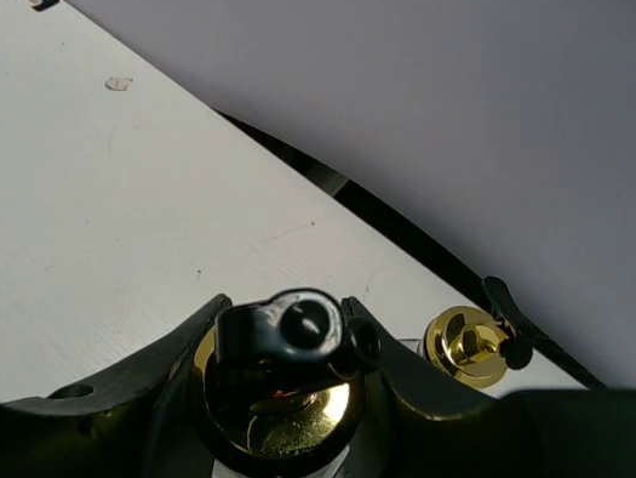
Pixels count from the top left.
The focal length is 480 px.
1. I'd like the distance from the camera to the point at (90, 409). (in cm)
It's roughly 5.9 centimetres from the lens.
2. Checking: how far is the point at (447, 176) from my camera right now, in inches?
The point at (447, 176) sits about 19.2 inches away.
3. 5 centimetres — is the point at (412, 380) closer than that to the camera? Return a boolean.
False
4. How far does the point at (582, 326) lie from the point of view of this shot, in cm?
50.1 centimetres, roughly.
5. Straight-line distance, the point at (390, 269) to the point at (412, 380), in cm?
Somewhere around 44.2 centimetres.
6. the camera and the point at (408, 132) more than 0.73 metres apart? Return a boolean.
False
